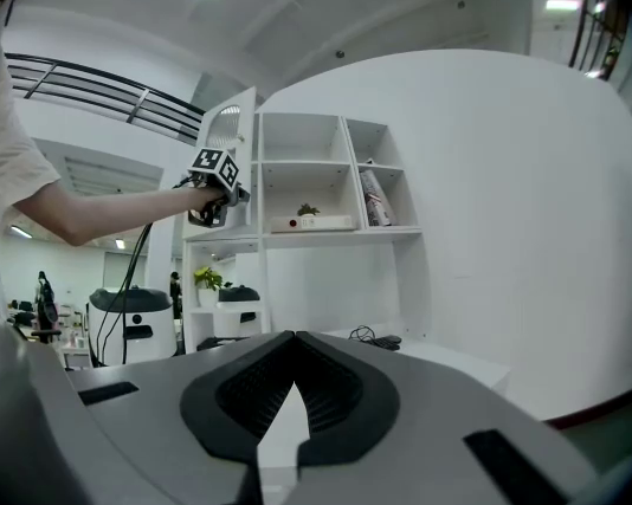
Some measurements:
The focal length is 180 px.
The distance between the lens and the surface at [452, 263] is 686 mm.
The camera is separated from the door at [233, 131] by 572 mm.
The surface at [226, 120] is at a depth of 589 mm.
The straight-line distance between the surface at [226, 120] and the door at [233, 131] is 102 mm.
